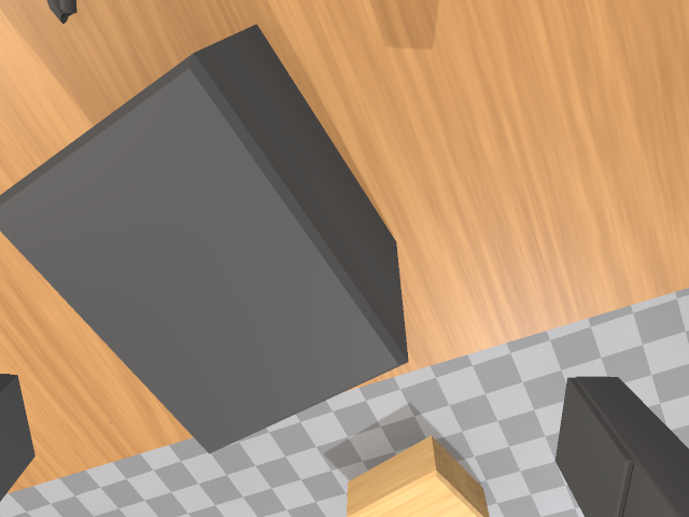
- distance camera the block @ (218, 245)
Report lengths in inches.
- 3.9 in.
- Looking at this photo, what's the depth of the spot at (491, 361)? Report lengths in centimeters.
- 18.1 cm.
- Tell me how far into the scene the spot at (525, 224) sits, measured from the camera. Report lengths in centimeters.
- 15.9 cm.
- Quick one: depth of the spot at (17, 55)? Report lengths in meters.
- 0.143 m.
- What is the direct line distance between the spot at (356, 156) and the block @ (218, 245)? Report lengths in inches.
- 2.5 in.
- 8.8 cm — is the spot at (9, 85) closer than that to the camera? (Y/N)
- N.
